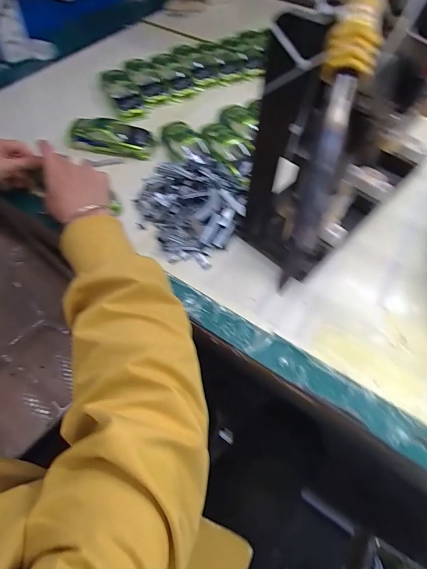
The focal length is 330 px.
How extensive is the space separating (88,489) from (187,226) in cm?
30.2

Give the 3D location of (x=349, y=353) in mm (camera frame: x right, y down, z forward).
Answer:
(141, 72, 339)

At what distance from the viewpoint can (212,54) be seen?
2.080 feet

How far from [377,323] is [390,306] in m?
0.031

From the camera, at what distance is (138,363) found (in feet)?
0.804

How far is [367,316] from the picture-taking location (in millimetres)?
360

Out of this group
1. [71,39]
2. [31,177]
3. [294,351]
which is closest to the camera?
[294,351]

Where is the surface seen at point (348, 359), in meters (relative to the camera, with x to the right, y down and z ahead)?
(0.138, 0.077, 0.336)

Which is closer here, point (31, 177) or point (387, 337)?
point (387, 337)

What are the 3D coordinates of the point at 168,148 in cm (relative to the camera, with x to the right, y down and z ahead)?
(-6.8, -20.8, 50.0)

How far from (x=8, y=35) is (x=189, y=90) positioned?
349 mm

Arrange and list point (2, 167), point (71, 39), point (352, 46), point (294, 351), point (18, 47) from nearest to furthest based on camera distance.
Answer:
point (352, 46)
point (294, 351)
point (2, 167)
point (18, 47)
point (71, 39)

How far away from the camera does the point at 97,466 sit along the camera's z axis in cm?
19.3

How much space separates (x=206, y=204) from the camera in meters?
0.417

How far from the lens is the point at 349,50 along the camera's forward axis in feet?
0.631

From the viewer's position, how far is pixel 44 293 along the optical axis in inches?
24.35

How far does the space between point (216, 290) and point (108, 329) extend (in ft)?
0.476

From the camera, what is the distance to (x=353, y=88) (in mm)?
208

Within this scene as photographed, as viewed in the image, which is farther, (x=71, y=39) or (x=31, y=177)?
(x=71, y=39)

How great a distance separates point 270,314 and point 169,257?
0.139m

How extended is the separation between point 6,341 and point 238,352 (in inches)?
17.18

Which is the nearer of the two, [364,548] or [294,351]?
[294,351]

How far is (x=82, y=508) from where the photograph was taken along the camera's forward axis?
0.172m
